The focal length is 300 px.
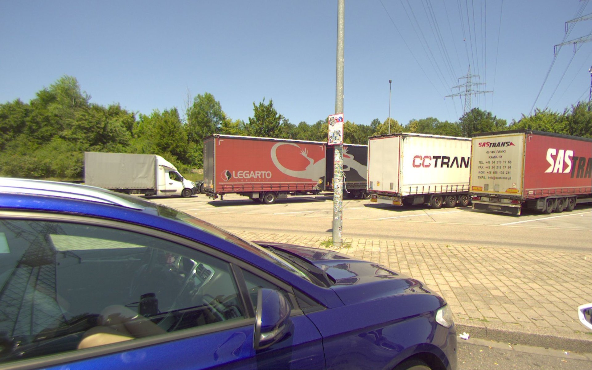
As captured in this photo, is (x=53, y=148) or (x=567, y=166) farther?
(x=53, y=148)

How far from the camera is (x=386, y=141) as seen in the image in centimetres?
1648

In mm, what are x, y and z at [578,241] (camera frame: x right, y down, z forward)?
(7445, 1386, 8073)

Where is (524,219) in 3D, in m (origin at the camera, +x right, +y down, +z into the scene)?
(9.85, 1.34, 13.20)

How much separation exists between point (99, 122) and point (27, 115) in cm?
1070

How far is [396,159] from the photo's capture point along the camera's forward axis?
51.1 feet

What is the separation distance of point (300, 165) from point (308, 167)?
2.00 ft

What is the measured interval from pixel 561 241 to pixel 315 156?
14.4m

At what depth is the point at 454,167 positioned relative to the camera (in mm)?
18188

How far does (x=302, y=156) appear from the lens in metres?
20.3

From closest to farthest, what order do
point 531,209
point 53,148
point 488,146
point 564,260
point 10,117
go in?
point 564,260 < point 488,146 < point 531,209 < point 53,148 < point 10,117

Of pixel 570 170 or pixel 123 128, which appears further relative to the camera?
pixel 123 128

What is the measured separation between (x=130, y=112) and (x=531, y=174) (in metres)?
47.6

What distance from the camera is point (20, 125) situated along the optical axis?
38537mm

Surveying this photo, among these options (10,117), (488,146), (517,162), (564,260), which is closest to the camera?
(564,260)

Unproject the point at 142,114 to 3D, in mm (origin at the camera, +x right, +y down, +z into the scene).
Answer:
(-22825, -10177, 44492)

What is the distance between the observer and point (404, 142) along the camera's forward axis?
15.9 meters

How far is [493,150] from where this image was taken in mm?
15212

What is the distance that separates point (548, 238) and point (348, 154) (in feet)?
48.0

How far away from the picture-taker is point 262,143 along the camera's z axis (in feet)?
61.5

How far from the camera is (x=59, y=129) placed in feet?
140

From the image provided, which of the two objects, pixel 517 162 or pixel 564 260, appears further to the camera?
pixel 517 162

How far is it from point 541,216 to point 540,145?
353cm
